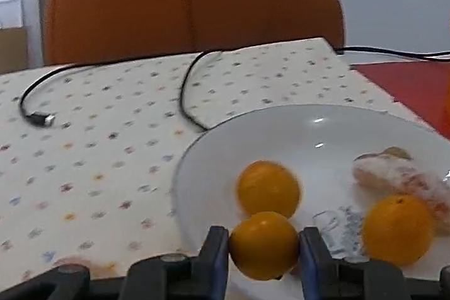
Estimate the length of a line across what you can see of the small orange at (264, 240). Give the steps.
True span ≈ 2.2 cm
Opposite edges: (264, 212), (264, 280)
Span in the image = 280 - 212 = 68 px
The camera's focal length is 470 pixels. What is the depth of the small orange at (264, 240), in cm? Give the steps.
Distance = focal length × true span / span in the image = 470 × 2.2 / 68 = 15.2 cm
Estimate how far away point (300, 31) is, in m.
0.733
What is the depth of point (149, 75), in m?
0.457
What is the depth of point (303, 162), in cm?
32.9
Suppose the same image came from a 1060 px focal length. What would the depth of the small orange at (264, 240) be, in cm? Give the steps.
Distance = focal length × true span / span in the image = 1060 × 2.2 / 68 = 34.3 cm
